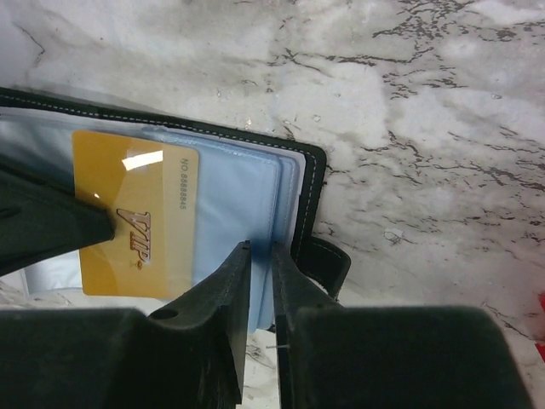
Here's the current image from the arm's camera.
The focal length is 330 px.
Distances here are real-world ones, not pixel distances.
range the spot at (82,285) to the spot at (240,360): 0.107 m
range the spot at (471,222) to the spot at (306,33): 0.094 m
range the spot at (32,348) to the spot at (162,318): 0.043 m
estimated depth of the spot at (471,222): 0.128 m
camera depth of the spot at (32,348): 0.031 m
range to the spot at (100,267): 0.166 m
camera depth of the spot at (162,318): 0.072 m
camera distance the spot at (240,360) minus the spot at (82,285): -0.061 m
